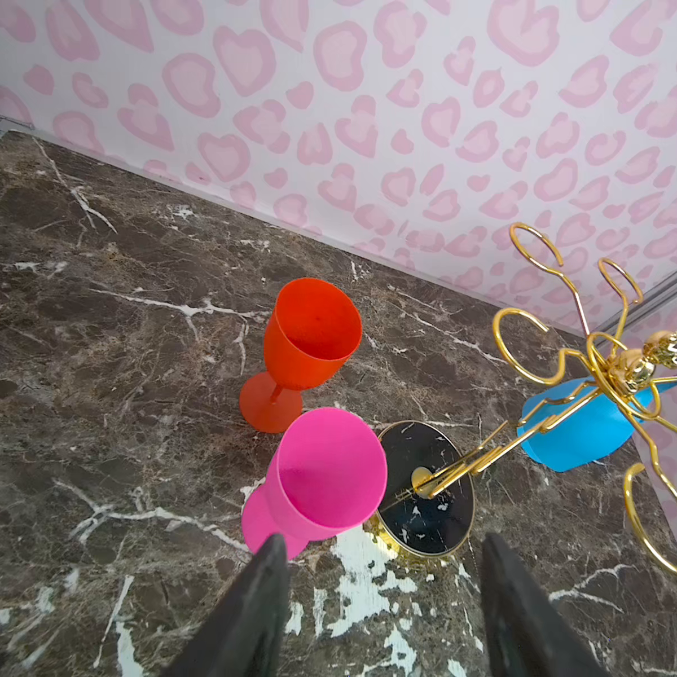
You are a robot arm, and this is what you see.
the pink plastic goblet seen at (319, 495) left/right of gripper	left
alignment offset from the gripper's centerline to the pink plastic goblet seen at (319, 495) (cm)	left 5, down 19
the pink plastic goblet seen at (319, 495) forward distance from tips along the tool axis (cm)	19
